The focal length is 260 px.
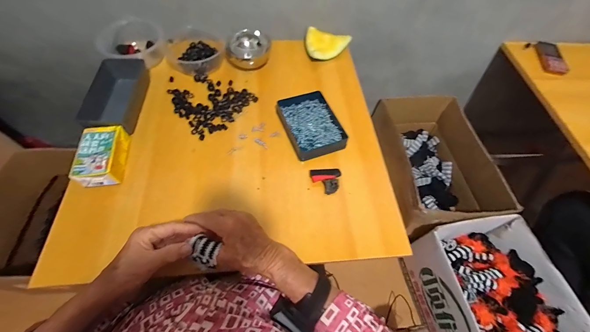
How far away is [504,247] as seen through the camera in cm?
77.8

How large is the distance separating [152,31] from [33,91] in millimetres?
527

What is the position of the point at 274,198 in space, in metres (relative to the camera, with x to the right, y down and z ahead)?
(-0.039, 0.061, 0.488)

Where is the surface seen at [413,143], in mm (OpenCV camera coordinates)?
(490, -92, 1089)

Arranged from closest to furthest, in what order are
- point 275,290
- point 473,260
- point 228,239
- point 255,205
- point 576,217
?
point 228,239
point 275,290
point 255,205
point 576,217
point 473,260

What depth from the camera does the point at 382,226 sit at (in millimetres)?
455

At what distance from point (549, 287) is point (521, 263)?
0.085m

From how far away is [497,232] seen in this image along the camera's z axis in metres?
0.798

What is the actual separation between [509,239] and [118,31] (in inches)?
47.31

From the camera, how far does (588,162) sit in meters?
0.582

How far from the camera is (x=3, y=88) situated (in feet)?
2.492

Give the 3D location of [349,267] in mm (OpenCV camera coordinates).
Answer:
(239, 447, 1165)

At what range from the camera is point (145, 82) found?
594 mm

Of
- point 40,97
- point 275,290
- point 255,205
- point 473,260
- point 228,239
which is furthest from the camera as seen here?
point 40,97

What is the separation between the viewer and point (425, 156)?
1065 mm

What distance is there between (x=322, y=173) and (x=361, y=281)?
2.747ft

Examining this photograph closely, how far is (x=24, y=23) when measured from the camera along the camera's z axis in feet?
1.931

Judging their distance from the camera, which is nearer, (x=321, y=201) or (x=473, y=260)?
(x=321, y=201)

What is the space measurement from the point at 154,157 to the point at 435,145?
1046 mm

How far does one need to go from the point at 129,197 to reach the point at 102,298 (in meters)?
0.197

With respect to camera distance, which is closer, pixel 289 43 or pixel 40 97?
pixel 289 43

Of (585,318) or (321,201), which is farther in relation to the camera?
(585,318)

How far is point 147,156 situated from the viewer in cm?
50.4
